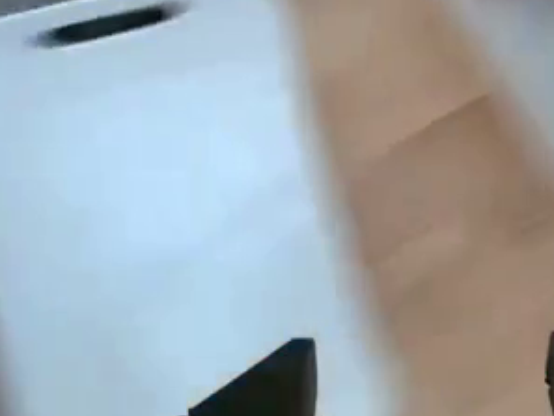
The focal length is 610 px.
> what depth is point (202, 232) at
A rough figure will do.
Point (202, 232) appears at a camera distance of 31 cm.
> I want to know how far point (193, 305) is from the camera. A rough figure will do.
The estimated depth of point (193, 305) from the camera is 30 cm.
> Q: distance between point (390, 403) and point (193, 131)? A rough figure will do.
Point (390, 403) and point (193, 131) are 17 cm apart.
